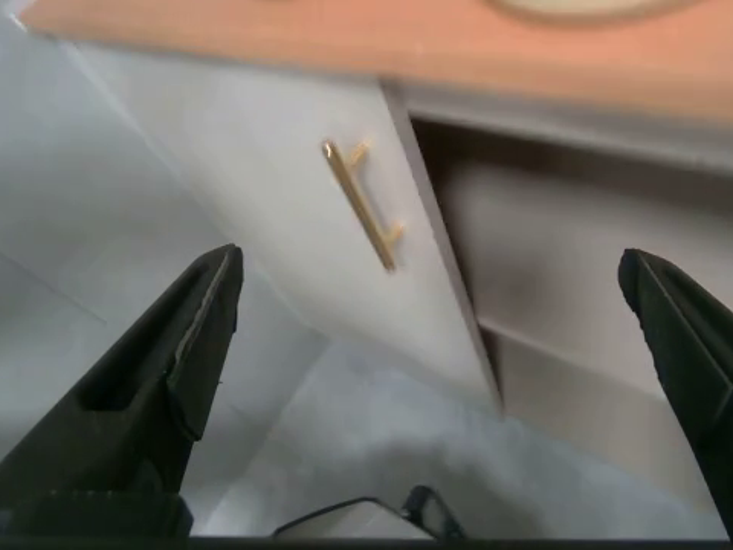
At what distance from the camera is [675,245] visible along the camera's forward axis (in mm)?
532

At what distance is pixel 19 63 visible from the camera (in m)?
0.513

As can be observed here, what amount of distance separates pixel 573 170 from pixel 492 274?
18.9cm

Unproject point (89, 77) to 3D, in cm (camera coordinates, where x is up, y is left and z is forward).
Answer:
(21.4, 29.8, 55.4)

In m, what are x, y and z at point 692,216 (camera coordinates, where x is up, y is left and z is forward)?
(0.068, -0.373, 0.545)

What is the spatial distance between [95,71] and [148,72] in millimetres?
121

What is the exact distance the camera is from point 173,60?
1.337 feet

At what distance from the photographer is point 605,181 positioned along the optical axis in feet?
2.006

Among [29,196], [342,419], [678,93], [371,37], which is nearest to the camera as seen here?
[678,93]

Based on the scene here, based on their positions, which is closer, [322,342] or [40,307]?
[40,307]

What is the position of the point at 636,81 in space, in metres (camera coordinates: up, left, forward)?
(0.079, -0.111, 0.196)

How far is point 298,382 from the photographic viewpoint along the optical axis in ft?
3.474

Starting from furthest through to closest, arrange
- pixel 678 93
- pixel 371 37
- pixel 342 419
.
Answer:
pixel 342 419
pixel 371 37
pixel 678 93

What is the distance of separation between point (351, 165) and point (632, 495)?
0.716 meters

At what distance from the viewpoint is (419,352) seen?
0.741 metres

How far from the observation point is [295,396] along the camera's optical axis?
41.66 inches

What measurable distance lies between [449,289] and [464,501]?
519 mm

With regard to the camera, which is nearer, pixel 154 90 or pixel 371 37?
pixel 371 37

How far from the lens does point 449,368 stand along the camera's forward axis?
0.722 metres

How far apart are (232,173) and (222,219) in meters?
0.196

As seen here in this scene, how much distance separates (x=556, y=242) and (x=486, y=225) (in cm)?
9.0

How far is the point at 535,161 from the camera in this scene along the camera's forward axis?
0.657 metres

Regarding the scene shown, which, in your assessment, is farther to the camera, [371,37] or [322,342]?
[322,342]
